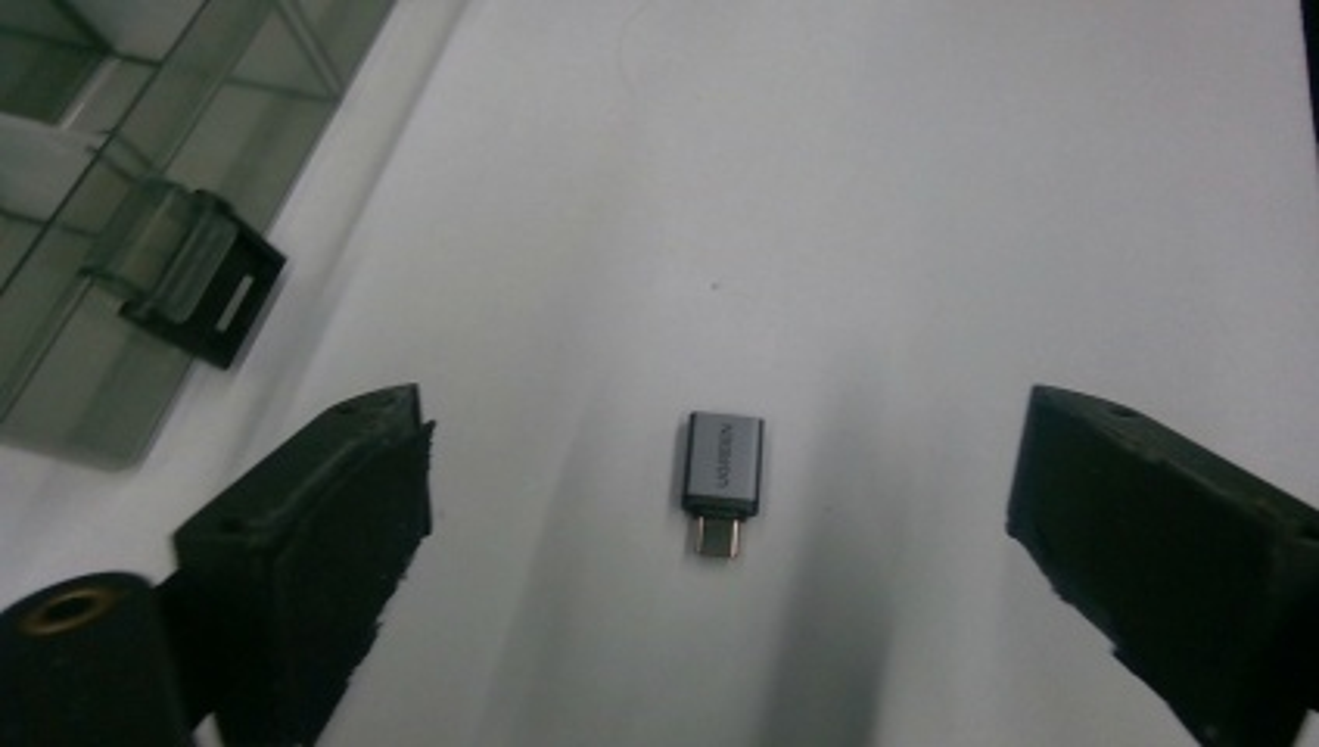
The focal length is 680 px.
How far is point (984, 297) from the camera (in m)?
0.15
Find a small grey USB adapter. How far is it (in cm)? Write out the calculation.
Position in the image: (726, 437)
Opposite edges: (715, 556), (728, 416)
Span in the image = sqrt((728 - 715)^2 + (556 - 416)^2) = 141 px
Actual span: about 2.6 cm
Depth = focal length * actual span / span in the image = 680 * 2.6 / 141 = 12.5 cm
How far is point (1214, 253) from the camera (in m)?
0.15
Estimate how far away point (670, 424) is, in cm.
13.8
